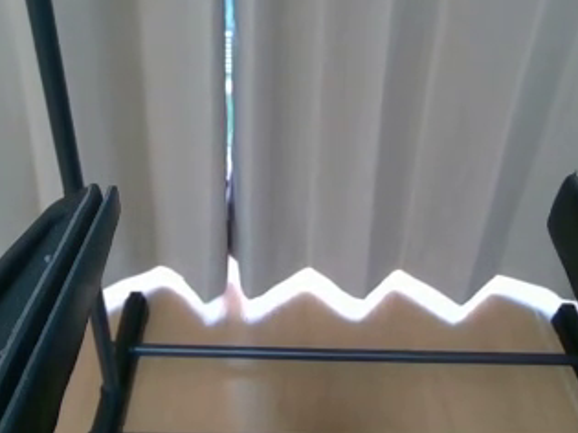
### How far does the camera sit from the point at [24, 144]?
Roughly 0.946 meters.

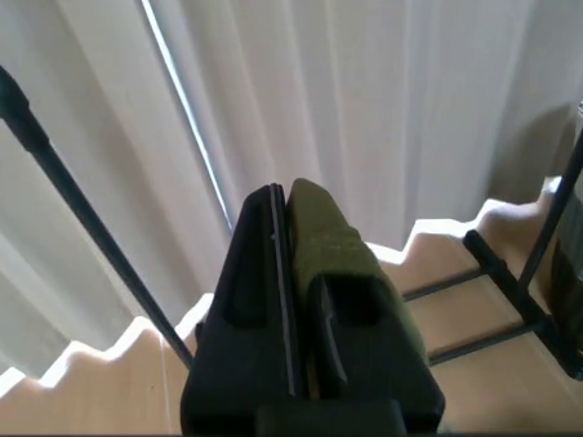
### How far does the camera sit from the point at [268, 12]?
Roughly 0.629 meters.

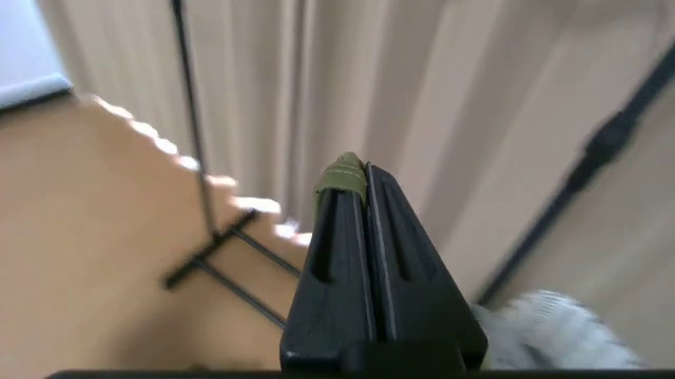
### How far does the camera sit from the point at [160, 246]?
Roughly 1.145 meters.

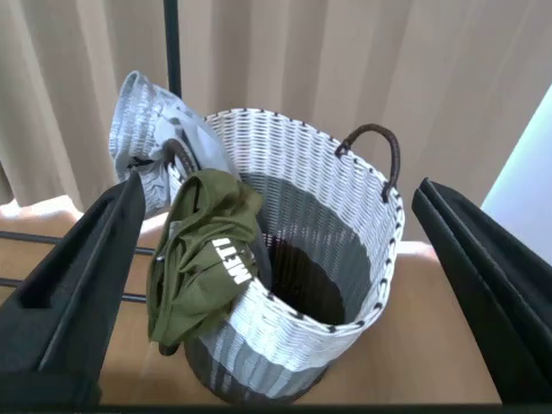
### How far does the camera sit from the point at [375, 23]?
Roughly 0.795 meters.

